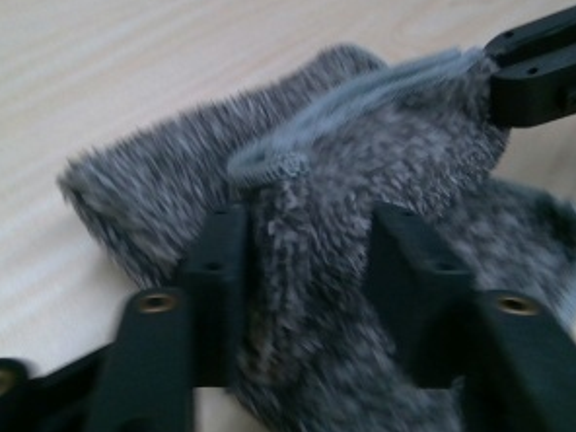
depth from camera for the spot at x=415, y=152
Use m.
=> 0.136
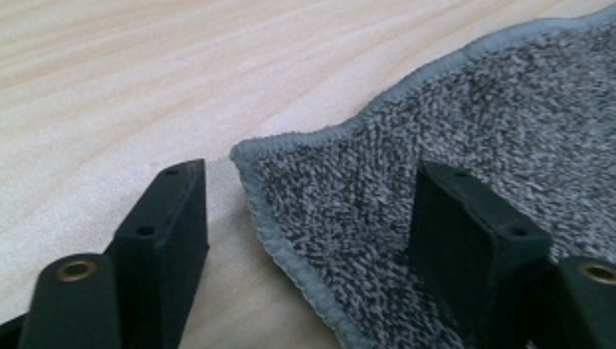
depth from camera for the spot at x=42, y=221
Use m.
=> 0.107
